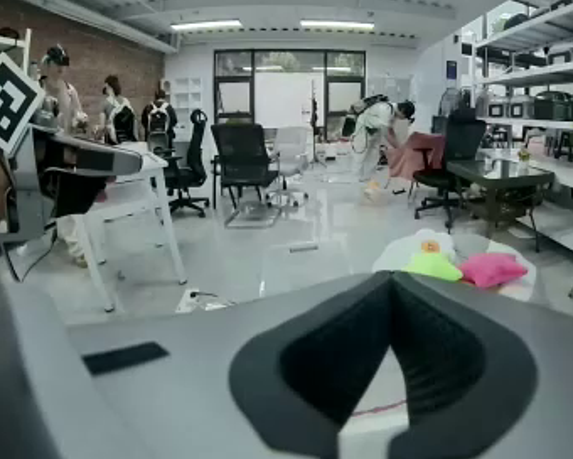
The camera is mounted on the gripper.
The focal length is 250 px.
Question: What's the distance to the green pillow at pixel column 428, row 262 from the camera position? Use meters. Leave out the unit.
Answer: 1.19

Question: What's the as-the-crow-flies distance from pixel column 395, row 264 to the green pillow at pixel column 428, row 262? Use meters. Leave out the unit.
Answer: 0.24

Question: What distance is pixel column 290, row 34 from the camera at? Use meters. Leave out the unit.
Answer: 4.83

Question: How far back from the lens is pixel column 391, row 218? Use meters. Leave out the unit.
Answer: 2.47

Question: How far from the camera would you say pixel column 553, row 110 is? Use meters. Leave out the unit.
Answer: 1.03

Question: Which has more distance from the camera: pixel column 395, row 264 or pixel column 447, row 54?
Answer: pixel column 447, row 54

